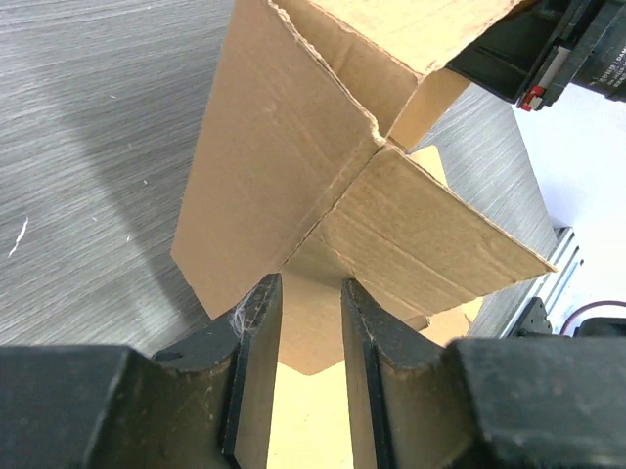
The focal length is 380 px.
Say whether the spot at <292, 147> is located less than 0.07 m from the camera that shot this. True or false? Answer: false
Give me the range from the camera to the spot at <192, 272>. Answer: ~24.0 cm
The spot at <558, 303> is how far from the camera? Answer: ~65.9 cm
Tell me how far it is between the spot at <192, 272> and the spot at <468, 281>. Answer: ~17.0 cm
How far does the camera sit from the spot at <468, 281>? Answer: ~13.0 cm
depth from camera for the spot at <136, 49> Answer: ~28.1 cm
